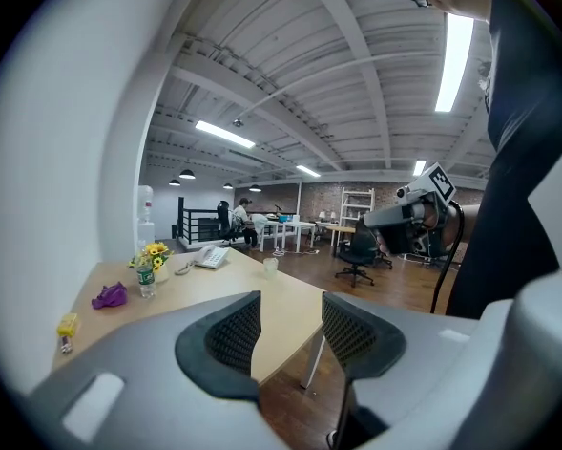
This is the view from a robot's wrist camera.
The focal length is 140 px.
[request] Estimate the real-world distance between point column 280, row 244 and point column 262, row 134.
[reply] They're about 10.4 feet apart.
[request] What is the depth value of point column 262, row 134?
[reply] Maybe 10.9 feet.
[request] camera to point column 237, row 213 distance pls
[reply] Close to 10.4 feet.
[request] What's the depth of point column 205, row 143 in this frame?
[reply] It's roughly 12.6 feet from the lens.
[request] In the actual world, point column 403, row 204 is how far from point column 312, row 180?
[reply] Around 18.6 feet, point to point.
